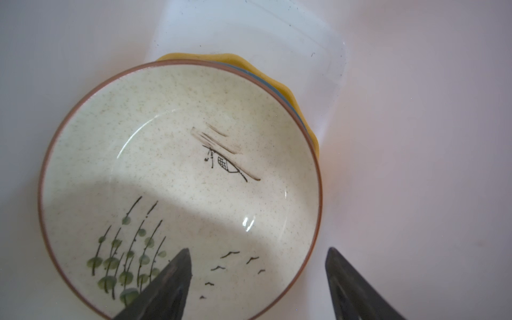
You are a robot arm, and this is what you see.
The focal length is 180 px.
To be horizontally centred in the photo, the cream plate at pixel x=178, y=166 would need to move right.
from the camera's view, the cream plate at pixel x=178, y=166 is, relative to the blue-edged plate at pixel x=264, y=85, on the left.
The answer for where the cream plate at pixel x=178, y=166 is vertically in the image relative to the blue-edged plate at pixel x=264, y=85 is down.
